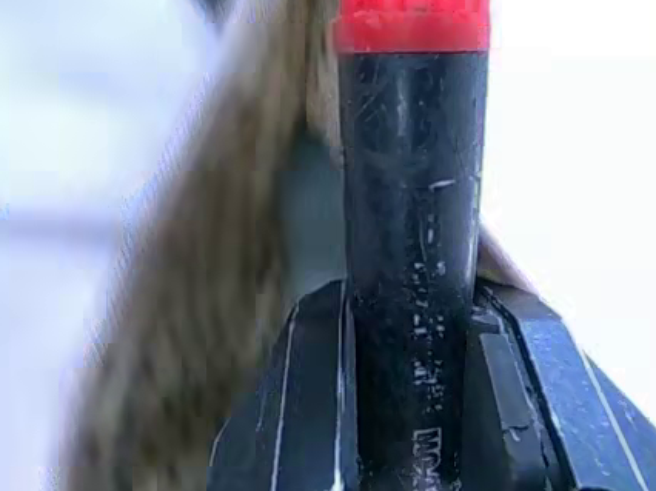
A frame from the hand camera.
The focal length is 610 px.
camera range to the marker at pixel (x=415, y=183): 71 mm
pixel (x=385, y=299) distance from viewpoint: 76 mm
3D distance between the marker at pixel (x=415, y=183) and pixel (x=456, y=285): 14 mm
camera range to pixel (x=516, y=311): 75 mm
measured depth of pixel (x=490, y=430): 65 mm
pixel (x=418, y=474) range from camera: 81 mm
pixel (x=448, y=247) distance from lens: 73 mm
pixel (x=530, y=339) distance from viewpoint: 70 mm
